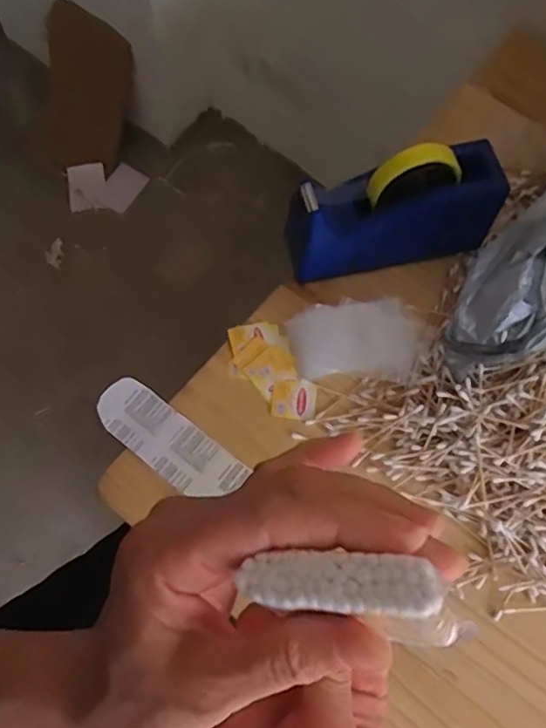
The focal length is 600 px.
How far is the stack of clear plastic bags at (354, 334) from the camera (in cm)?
60.9
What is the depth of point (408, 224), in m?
0.562
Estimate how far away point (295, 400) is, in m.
0.601
